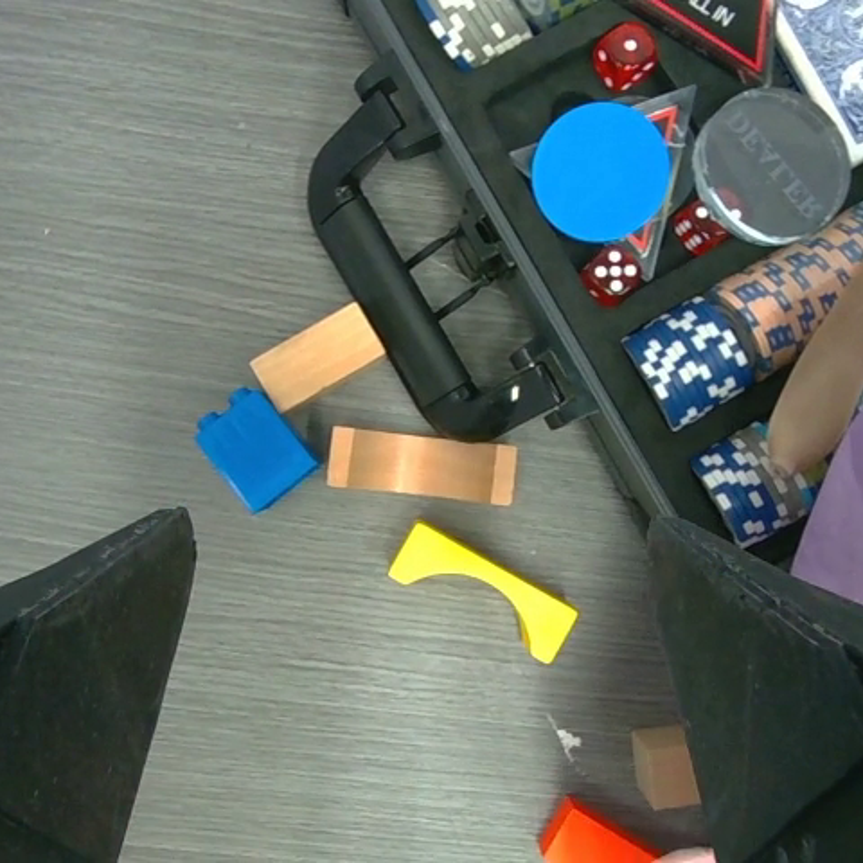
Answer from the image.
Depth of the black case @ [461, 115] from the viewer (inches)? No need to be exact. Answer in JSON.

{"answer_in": 11}

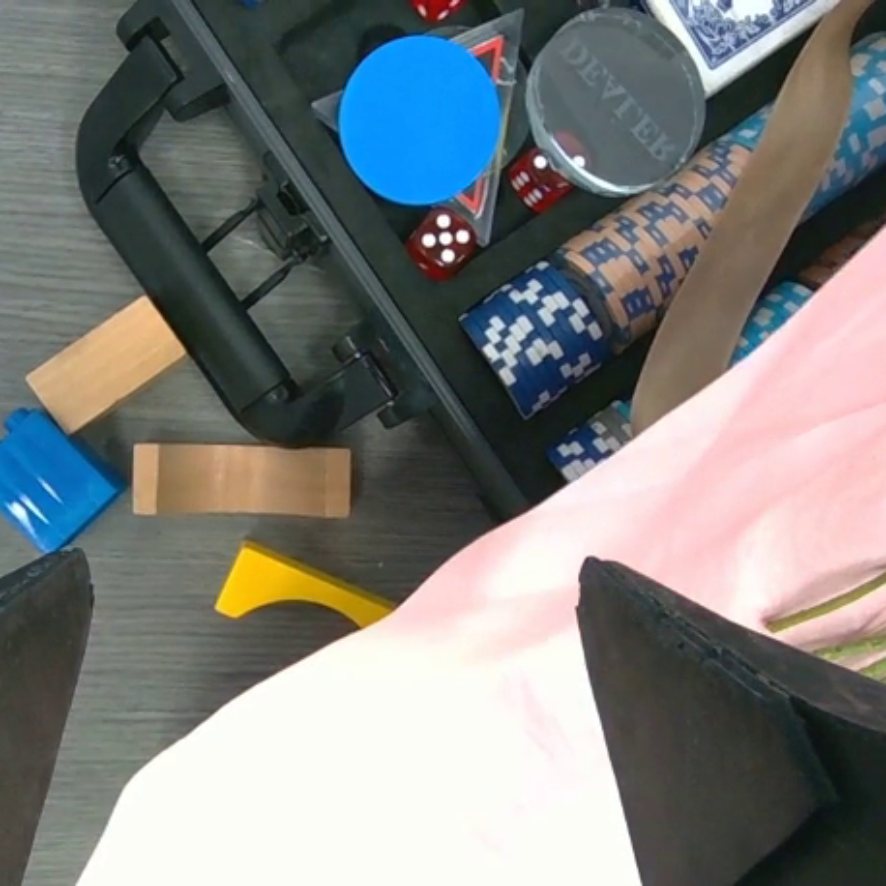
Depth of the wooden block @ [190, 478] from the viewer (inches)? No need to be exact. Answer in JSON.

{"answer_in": 12}

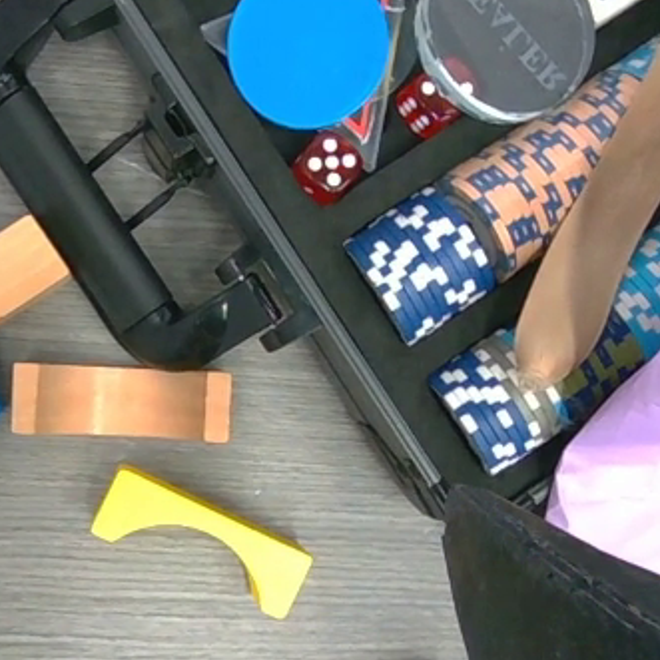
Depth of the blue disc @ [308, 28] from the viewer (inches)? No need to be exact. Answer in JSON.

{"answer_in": 10}

